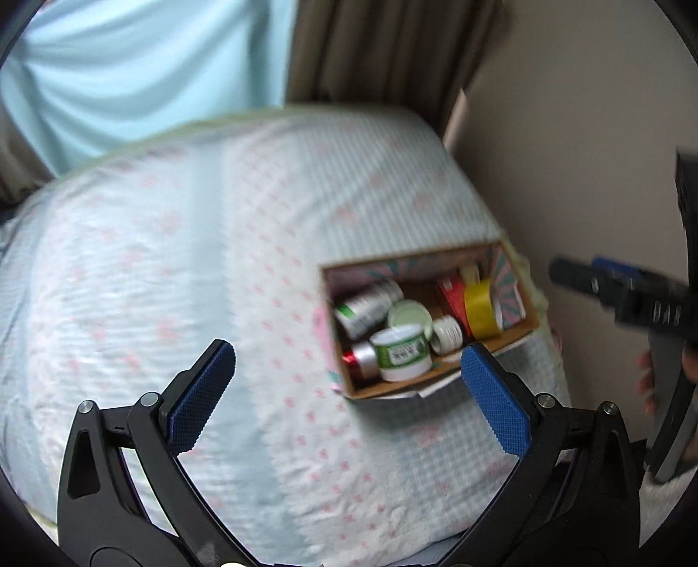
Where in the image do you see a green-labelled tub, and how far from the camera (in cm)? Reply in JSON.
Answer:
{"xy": [402, 352], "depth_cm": 30.7}

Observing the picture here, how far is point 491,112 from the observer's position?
2.100ft

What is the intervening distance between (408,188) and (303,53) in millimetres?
484

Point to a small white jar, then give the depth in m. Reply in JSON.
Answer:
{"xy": [446, 333], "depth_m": 0.375}

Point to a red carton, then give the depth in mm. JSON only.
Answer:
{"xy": [451, 292], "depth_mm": 418}

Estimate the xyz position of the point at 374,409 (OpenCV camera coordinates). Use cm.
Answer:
(3.8, 21.1, 35.7)

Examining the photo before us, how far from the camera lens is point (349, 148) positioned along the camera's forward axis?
60.2 cm

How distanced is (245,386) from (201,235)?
28.3cm

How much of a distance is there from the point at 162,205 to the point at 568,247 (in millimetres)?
973

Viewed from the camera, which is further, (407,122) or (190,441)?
(407,122)

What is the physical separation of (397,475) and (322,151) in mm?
655

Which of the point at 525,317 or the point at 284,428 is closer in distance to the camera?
the point at 284,428

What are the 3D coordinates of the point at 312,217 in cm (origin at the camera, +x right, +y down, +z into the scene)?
(-6.8, -9.2, 49.4)

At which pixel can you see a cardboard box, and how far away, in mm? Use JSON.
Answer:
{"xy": [441, 380], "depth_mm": 305}

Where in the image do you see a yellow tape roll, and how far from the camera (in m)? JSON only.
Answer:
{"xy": [480, 307], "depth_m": 0.372}

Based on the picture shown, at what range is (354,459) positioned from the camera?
0.32 metres

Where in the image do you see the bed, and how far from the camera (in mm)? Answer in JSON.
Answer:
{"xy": [174, 261], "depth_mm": 413}

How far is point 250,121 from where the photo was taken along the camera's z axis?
601mm

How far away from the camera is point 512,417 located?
6.6 cm

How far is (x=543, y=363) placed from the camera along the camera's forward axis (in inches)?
16.05

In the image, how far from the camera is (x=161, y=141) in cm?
53.3

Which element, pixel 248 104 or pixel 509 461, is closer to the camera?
pixel 509 461

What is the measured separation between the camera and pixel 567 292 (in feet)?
1.76
